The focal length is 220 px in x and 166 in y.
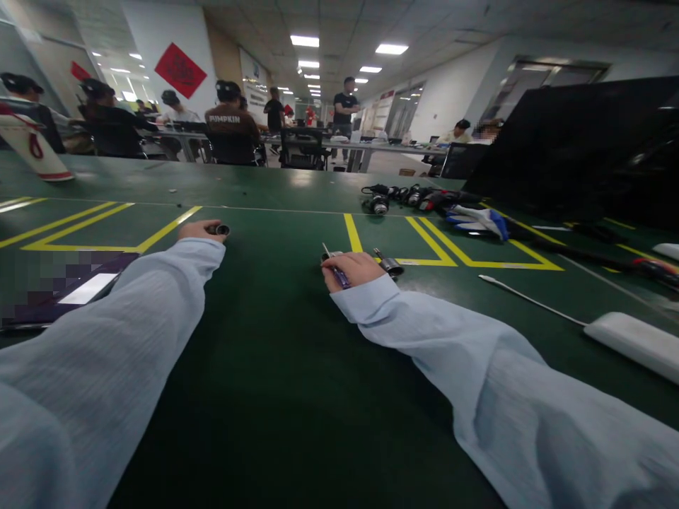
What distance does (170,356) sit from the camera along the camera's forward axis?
194mm

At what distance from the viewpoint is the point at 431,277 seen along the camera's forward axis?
39.5 cm

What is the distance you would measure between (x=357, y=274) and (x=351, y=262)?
2.4 cm

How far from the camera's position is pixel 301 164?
95.13 inches

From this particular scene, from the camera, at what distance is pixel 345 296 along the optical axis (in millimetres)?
249

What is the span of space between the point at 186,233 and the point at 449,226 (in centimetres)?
60.0

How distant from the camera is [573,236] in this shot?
2.081 feet

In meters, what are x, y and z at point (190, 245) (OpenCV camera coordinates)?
(-0.211, -0.018, 0.291)

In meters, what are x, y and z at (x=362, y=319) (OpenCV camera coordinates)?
(0.025, 0.095, 0.247)

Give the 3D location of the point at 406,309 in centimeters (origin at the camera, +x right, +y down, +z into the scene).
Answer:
(6.7, 7.4, 23.2)

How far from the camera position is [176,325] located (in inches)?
8.43

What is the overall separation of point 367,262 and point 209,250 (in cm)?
22.5

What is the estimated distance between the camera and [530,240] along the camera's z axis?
586mm

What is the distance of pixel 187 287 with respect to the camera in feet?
0.83

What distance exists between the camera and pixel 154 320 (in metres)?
0.20
